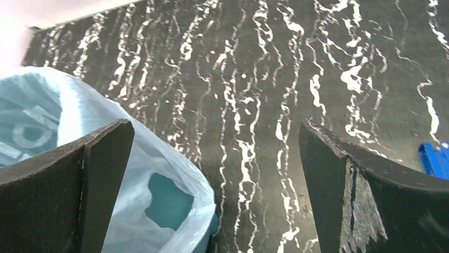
Q: Give the horizontal offset in the image from the fingertips to the trash bag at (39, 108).
1: left by 7.9 in
2: right by 7.9 in
A: 1
Q: How far forward, along the gripper's axis, is the trash bag from the tips of the jaws?
1: 1.9 in
2: 4.6 in
3: 2.9 in
4: 7.1 in
A: 2
